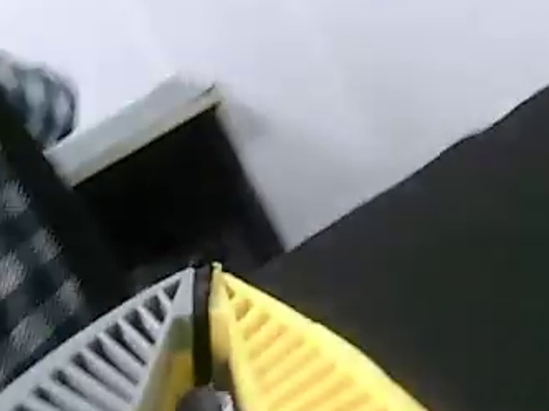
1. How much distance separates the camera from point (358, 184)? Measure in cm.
148.2 cm
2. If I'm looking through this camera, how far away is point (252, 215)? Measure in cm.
155.9 cm
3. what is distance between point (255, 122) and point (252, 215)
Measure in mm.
202 mm
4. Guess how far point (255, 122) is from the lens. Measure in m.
1.478 m
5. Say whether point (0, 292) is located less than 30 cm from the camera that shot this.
nope
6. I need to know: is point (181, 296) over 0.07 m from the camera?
yep
